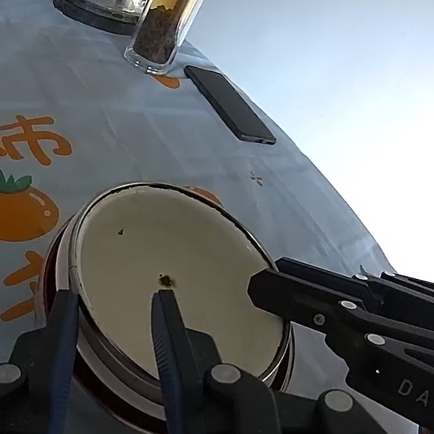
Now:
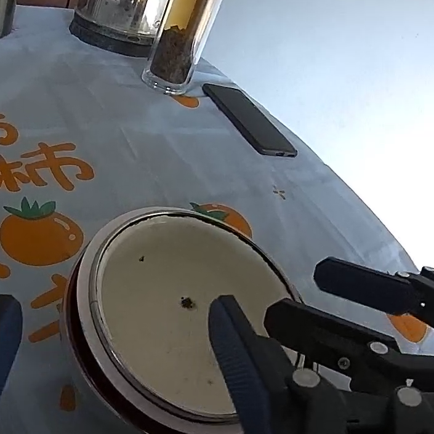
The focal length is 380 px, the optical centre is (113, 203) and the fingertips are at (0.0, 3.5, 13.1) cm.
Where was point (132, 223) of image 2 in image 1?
[113, 191]
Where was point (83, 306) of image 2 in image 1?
[62, 279]
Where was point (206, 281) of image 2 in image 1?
[184, 257]
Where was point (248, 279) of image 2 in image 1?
[228, 254]
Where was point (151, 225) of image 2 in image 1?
[132, 194]
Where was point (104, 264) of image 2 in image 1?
[83, 232]
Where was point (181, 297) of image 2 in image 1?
[159, 274]
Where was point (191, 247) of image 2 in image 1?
[172, 220]
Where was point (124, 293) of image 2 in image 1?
[102, 268]
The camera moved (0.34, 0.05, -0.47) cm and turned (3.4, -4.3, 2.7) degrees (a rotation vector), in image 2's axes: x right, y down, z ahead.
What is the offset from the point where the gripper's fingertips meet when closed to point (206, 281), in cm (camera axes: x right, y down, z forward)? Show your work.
In image 1: (184, 257)
Lens distortion: too large to triangulate
Depth by eye ≈ 19.4 cm
Right of the camera ≈ 4.9 cm
Down from the camera ≈ 4.1 cm
Offset = (right, down, depth) - fingertips = (4.9, 4.1, 19.4) - (0.0, 3.5, 13.1) = (4.9, 0.6, 6.3) cm
Between the fingers? no
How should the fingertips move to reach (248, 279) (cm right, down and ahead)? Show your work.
In image 1: (228, 254)
Lens distortion: too large to triangulate
Depth by eye ≈ 19.1 cm
Right of the camera ≈ 7.2 cm
Down from the camera ≈ 4.0 cm
Offset = (right, down, depth) - fingertips = (7.2, 4.0, 19.1) - (0.0, 3.5, 13.1) = (7.2, 0.5, 6.0) cm
Between the fingers? no
